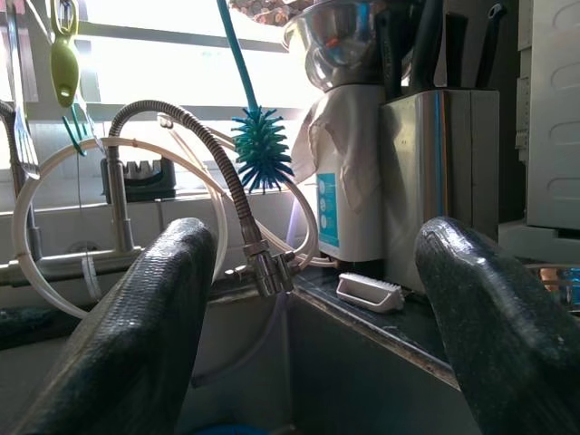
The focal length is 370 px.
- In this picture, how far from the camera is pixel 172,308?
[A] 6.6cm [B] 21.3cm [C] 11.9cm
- [A]
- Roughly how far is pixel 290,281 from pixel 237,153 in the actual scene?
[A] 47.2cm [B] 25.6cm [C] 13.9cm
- [C]
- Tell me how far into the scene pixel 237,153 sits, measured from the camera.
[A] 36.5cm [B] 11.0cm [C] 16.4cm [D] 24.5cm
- [A]
